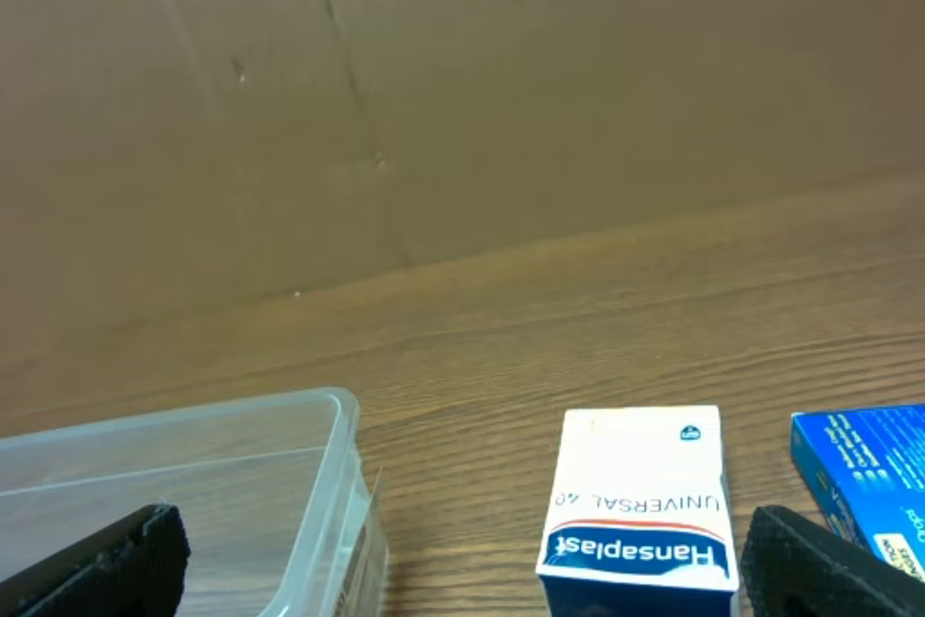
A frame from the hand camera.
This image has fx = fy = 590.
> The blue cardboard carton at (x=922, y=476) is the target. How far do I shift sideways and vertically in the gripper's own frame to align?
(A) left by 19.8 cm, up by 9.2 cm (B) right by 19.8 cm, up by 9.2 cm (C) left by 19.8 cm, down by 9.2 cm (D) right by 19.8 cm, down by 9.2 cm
D
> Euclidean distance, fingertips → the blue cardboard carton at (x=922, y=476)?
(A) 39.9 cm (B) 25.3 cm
B
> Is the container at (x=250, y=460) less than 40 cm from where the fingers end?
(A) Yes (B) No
A
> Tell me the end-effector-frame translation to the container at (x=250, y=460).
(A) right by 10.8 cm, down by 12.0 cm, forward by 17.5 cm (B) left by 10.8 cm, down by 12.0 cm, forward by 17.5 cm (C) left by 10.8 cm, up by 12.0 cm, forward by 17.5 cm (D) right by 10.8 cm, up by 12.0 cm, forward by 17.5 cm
B
